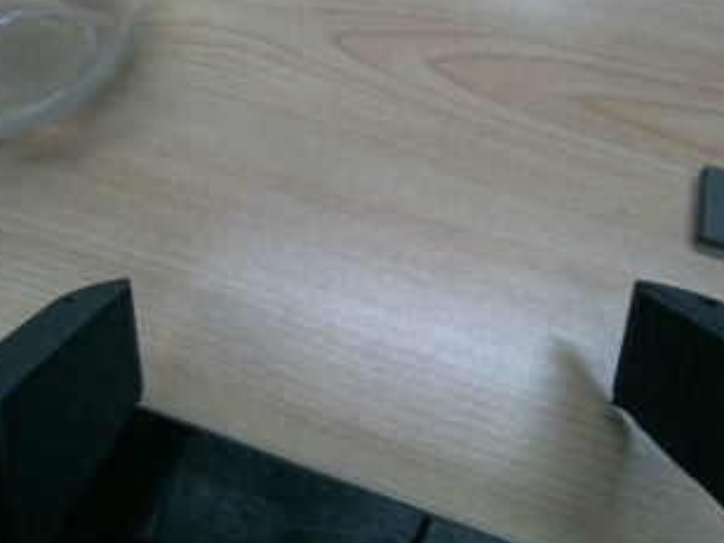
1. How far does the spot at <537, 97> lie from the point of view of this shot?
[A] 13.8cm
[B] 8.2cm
A
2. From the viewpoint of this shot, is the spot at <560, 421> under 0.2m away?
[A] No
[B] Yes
B
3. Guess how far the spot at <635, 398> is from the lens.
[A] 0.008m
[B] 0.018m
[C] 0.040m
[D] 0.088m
D
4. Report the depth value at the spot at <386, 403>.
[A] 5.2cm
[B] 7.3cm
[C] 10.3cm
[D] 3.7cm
C
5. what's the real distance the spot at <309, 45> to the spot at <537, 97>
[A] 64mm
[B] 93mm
A
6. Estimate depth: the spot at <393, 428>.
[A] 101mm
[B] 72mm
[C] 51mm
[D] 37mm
A
